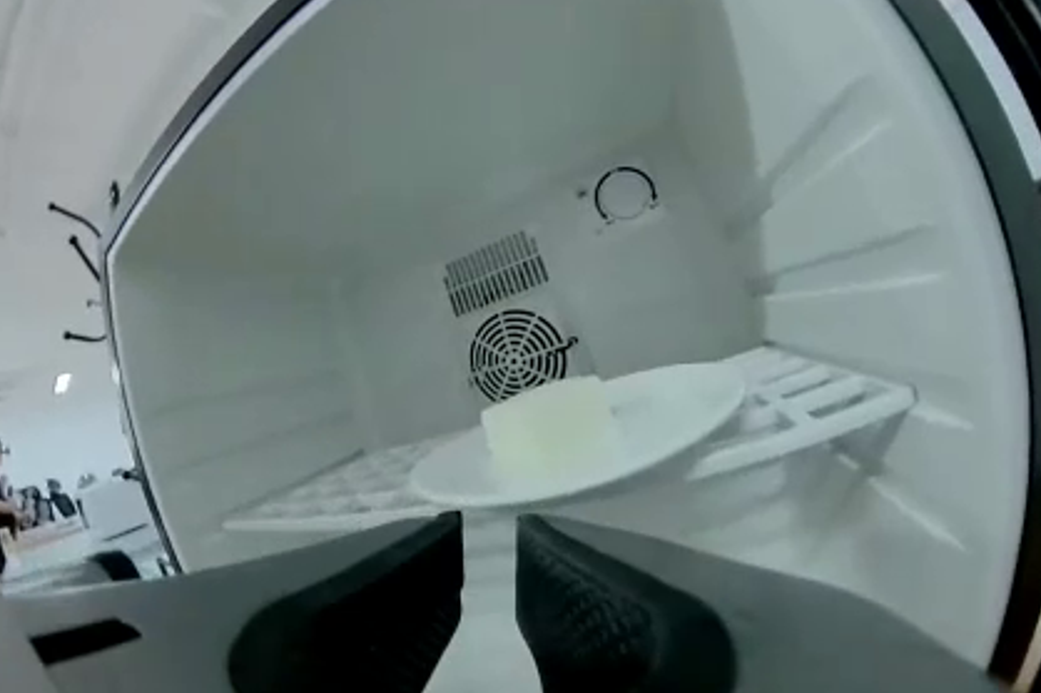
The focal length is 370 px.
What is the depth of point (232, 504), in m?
0.23
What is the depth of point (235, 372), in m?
0.27
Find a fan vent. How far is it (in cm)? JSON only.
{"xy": [521, 355], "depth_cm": 32.5}
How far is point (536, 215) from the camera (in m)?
0.32
